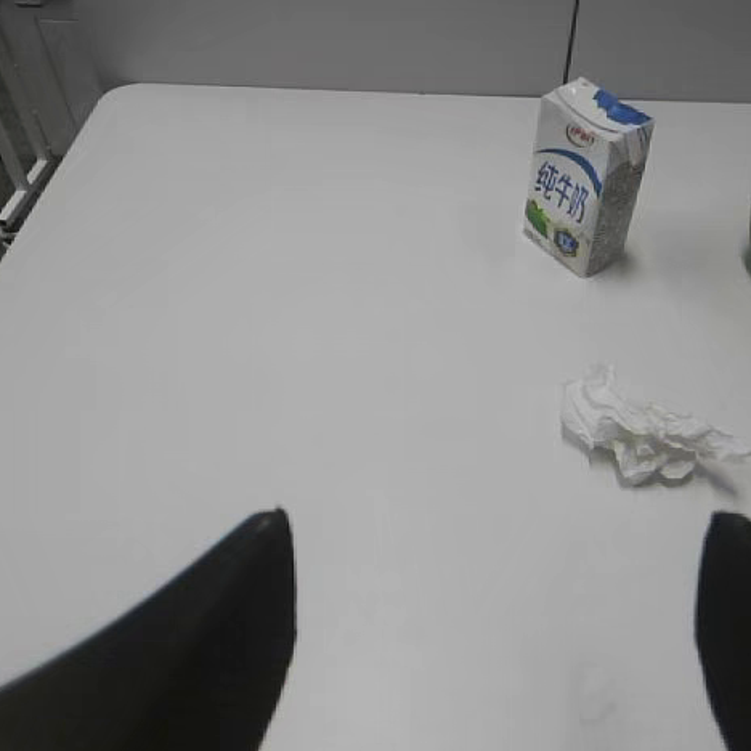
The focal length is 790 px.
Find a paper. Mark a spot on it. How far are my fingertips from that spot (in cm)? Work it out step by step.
Where the fingertips would meet: pixel (491, 566), depth ≈ 12.0 cm
Paper: pixel (653, 440), depth ≈ 38.9 cm
Ahead = object depth - fingertip depth = 38.9 - 12.0 = 26.9 cm
Right of the fingertips ≈ 8.5 cm
Down from the fingertips ≈ 0.9 cm
Total distance = √(ahead² + right² + down²) = √(26.9² + 8.5² + 0.9²) = 28.2 cm
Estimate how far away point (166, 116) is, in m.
0.625
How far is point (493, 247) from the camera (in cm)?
53.0
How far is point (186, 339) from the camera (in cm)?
45.7
